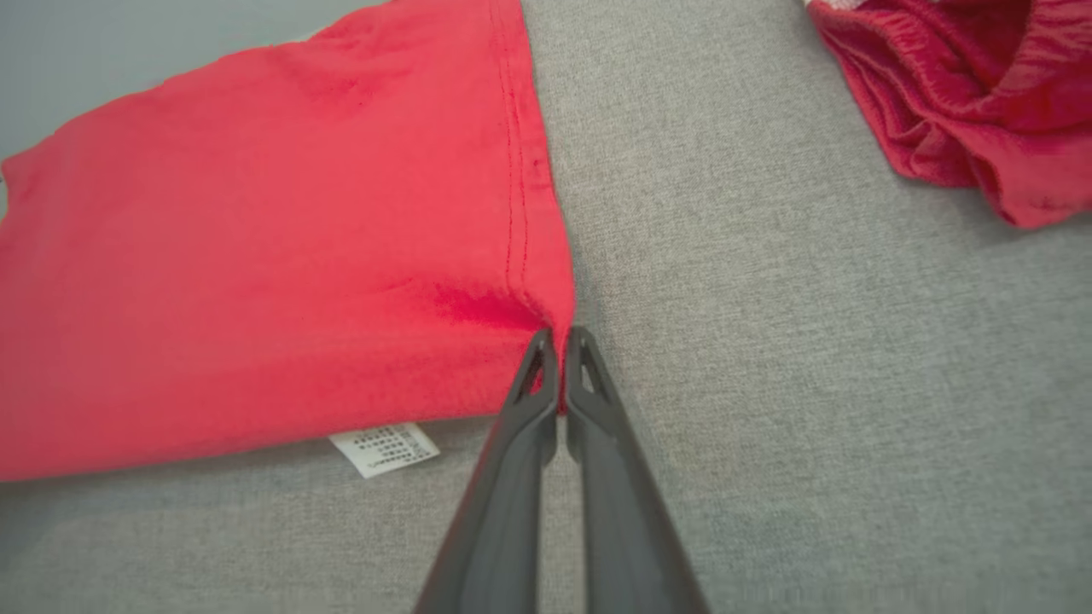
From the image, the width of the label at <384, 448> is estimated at 0.6in.
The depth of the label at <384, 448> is 6.1in.
